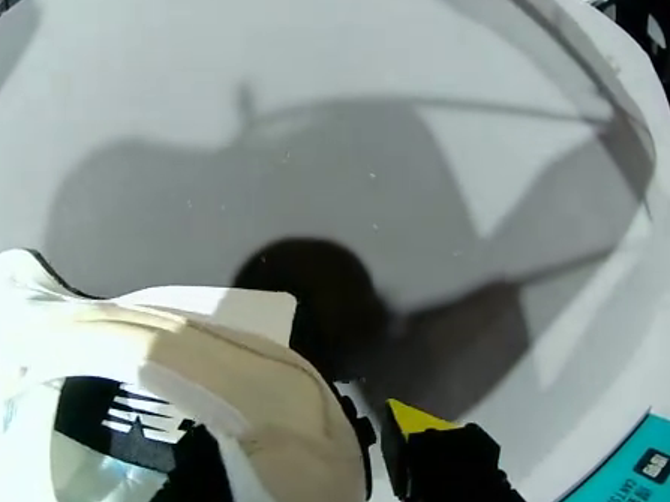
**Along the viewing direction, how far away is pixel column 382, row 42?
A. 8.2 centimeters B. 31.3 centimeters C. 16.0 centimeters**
C

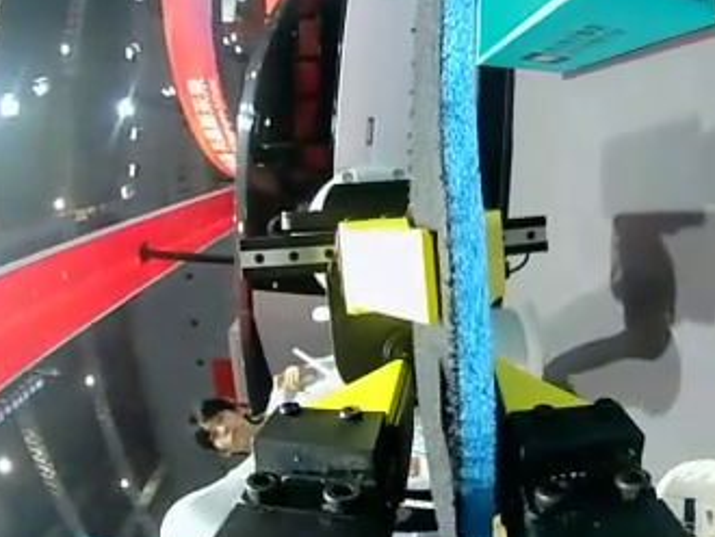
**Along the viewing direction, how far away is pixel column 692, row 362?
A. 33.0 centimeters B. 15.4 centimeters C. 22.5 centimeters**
A

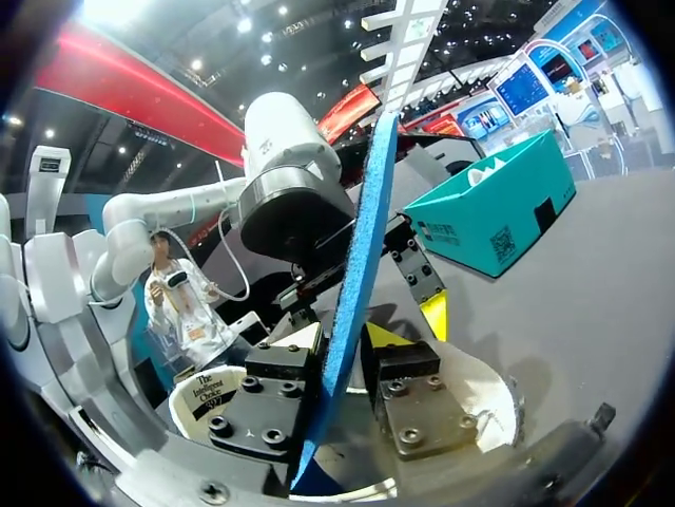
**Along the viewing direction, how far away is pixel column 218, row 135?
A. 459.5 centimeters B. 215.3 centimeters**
A

